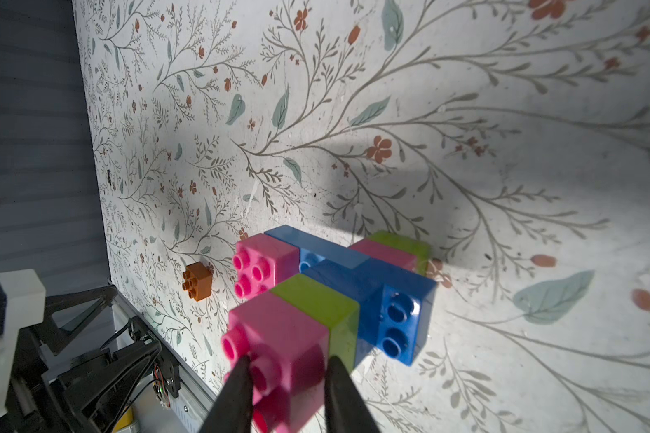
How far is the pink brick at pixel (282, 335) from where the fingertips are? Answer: 16 millimetres
